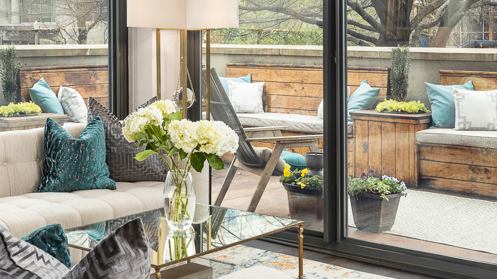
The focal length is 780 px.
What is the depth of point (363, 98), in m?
4.37
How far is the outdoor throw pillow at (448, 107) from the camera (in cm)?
407.8
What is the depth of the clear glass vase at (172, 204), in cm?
311.5
